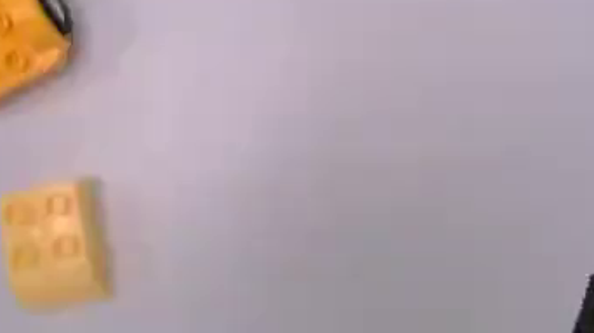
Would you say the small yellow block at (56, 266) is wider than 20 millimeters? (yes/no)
Yes

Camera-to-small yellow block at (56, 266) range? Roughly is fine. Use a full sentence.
The camera sees the small yellow block at (56, 266) at a depth of 252 millimeters.

